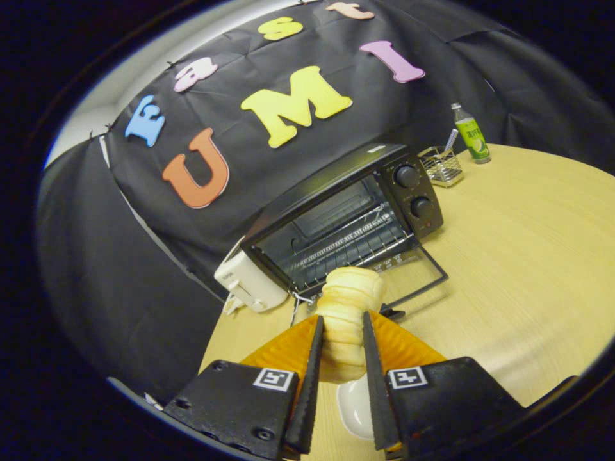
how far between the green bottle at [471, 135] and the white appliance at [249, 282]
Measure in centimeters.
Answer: 71.7 centimeters
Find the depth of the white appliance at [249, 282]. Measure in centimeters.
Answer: 43.2 centimeters
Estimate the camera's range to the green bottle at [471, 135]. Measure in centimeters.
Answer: 36.6 centimeters
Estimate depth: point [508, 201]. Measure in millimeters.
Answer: 243 millimeters
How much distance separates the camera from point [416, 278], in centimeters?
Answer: 28.1 centimeters
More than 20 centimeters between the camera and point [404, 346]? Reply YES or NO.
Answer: NO
